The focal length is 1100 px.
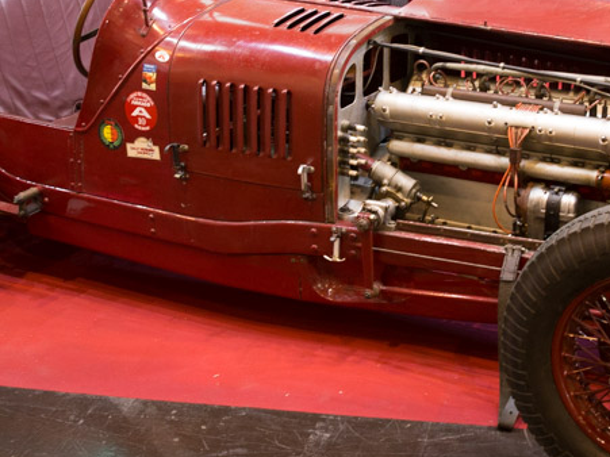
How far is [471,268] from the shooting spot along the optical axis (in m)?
3.56

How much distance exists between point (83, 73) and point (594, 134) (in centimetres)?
208

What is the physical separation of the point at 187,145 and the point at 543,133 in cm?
128

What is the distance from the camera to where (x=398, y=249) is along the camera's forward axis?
3663mm

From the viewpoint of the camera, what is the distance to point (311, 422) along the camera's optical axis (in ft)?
11.6

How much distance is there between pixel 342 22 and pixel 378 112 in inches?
14.2

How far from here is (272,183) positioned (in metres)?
3.81

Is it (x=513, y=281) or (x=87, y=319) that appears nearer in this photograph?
(x=513, y=281)

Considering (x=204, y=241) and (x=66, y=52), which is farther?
(x=66, y=52)

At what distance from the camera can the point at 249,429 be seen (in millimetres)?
3537

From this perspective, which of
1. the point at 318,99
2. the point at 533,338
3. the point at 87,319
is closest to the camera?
the point at 533,338

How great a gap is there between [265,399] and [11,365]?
97 centimetres

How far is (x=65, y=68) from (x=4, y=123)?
644 millimetres

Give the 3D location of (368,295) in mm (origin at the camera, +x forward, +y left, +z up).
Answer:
(3761, -220, -229)

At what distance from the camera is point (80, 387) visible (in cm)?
386

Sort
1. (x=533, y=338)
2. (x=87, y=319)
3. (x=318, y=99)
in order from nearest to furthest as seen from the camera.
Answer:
1. (x=533, y=338)
2. (x=318, y=99)
3. (x=87, y=319)

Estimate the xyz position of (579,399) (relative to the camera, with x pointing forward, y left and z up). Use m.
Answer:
(3.04, -0.77, -0.48)

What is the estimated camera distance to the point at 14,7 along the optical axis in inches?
185

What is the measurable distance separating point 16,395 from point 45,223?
0.83m

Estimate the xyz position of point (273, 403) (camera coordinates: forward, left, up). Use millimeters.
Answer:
(3676, 98, -576)

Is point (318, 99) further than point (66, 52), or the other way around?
point (66, 52)

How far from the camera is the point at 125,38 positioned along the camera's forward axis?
4029 millimetres

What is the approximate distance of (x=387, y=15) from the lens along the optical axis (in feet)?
12.8
